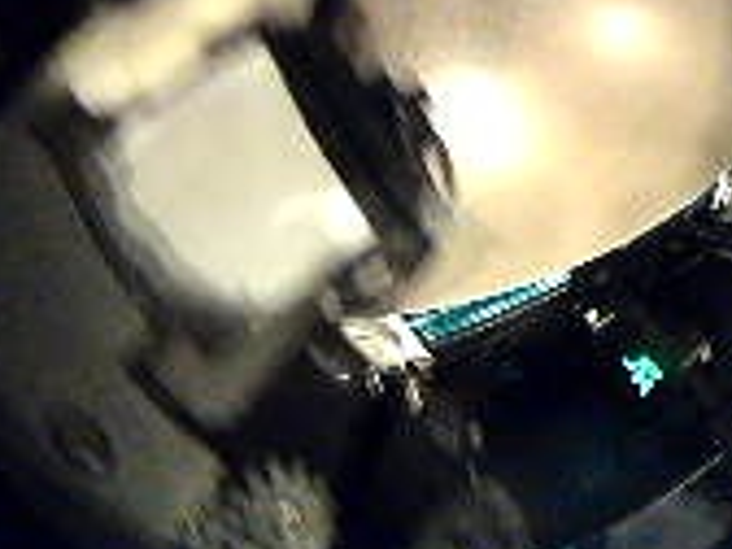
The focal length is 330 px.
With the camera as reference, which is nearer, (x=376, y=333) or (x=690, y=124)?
(x=690, y=124)

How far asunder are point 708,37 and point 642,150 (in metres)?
0.05

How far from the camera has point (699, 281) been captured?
27.7cm

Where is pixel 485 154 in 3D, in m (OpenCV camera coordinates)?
(0.033, -0.031, 0.084)

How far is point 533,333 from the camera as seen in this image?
0.30m

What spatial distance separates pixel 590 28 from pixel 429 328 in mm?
237

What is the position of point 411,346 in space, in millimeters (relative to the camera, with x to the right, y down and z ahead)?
(32, 55, 267)

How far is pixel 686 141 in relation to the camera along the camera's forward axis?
0.297ft

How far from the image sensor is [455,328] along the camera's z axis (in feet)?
0.90

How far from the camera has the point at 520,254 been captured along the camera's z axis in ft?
0.39

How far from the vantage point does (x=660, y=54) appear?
0.06 metres

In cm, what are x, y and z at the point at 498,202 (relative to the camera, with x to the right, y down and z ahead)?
(4.1, -2.0, 9.8)

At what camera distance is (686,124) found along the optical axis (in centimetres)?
8.3

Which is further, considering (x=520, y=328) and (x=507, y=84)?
(x=520, y=328)

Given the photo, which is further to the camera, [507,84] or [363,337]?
[363,337]

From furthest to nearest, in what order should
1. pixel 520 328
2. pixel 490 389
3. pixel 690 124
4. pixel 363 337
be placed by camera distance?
pixel 490 389, pixel 520 328, pixel 363 337, pixel 690 124

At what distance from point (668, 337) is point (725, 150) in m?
0.16

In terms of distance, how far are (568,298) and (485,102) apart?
0.844ft

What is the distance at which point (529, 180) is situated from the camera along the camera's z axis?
0.305 feet

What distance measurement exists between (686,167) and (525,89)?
0.356 ft

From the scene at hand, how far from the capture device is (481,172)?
8.8 cm

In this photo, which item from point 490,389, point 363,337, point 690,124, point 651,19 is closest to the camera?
point 651,19

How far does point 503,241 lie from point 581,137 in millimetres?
45
